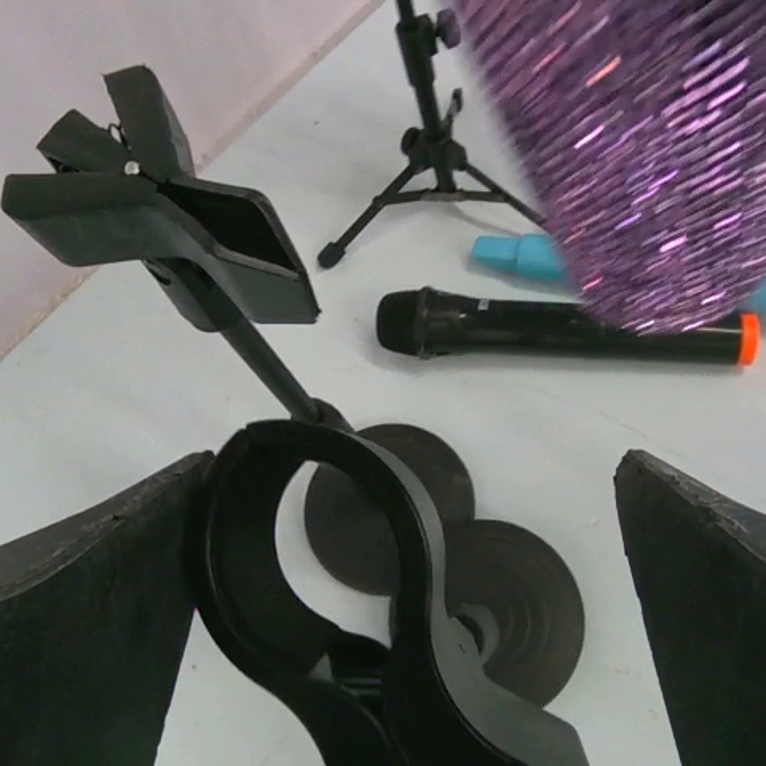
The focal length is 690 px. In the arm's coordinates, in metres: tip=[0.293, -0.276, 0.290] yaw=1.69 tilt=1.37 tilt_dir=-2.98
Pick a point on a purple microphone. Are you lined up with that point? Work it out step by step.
Purple microphone: at (640, 192)
Spot straight below the gripper: (523, 645)
Offset right in the picture: about 0.046 m
Offset up in the picture: about 0.011 m
Picture right, in the arm's axes = (cos(yaw), sin(yaw)) = (cos(1.69), sin(1.69)) = (-0.119, 0.993)
Picture up, in the arm's axes = (-sin(yaw), cos(yaw)) = (-0.993, -0.119)
Move = offset right * picture right + offset up * picture up = 0.046 * (-0.119, 0.993) + 0.011 * (-0.993, -0.119) = (-0.016, 0.044) m
New position = tip + move = (0.293, -0.276) + (-0.016, 0.044) = (0.277, -0.232) m
Distance to move = sqrt((-0.016)^2 + 0.044^2) = 0.047 m
Lined up (within 0.02 m)? 0.047 >= 0.02, so no
